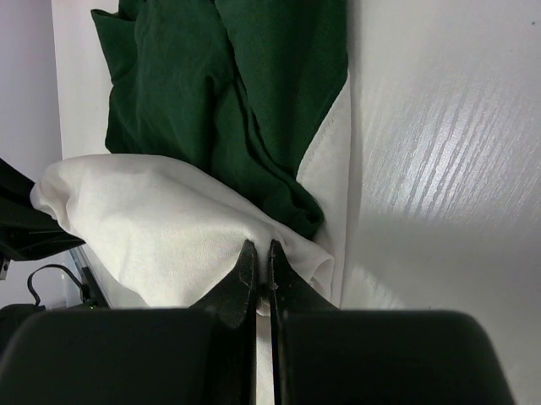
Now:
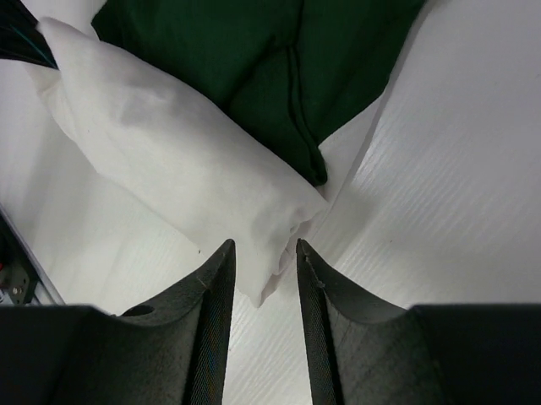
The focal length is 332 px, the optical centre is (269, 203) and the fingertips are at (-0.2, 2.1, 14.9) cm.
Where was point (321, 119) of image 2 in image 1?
[287, 146]
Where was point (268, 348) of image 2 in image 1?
out of view
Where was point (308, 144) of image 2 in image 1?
[285, 180]
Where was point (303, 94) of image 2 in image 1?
[258, 125]
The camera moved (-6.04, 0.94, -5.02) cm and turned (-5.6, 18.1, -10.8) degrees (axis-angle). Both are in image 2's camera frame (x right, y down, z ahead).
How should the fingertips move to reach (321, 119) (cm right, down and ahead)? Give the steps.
Same point in image 1: (287, 146)
Lens distortion: small
With the camera's turn undone = (287, 146) rotated by (5.6, -18.1, 10.8) degrees = (194, 104)
Parallax in x = 194 - 321 = -127 px
Pixels from centre = 194 - 269 = -75 px
Depth = (focal length · move right - pixels from centre · move ahead) / parallax = (332 · (-6.04) - (-75) · (-5.02)) / (-127) = (-2005.28 - 376.5) / (-127) = -2381.78 / (-127) = 18.8 cm
Right of the camera = (x - centre x) · depth / focal length = (321 - 269) · 18.8 / 332 = 2.9 cm
Down from the camera = (y - centre y) · depth / focal length = (119 - 203) · 18.8 / 332 = -4.8 cm
Offset = (right, down, depth) - fingertips = (2.9, -4.8, 18.8) - (-0.2, 2.1, 14.9) = (3.1, -6.9, 3.9) cm
Between the fingers? no
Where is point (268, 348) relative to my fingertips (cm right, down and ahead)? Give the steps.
Same point in image 1: out of view, so can't triangulate
Depth ≈ 24.3 cm
Right of the camera = (x - centre x) · depth / focal length = (268 - 269) · 24.3 / 332 = -0.1 cm
Down from the camera = (y - centre y) · depth / focal length = (348 - 203) · 24.3 / 332 = 10.6 cm
Offset = (right, down, depth) - fingertips = (-0.1, 10.6, 24.3) - (-0.2, 2.1, 14.9) = (0.1, 8.5, 9.4) cm
Between the fingers? no
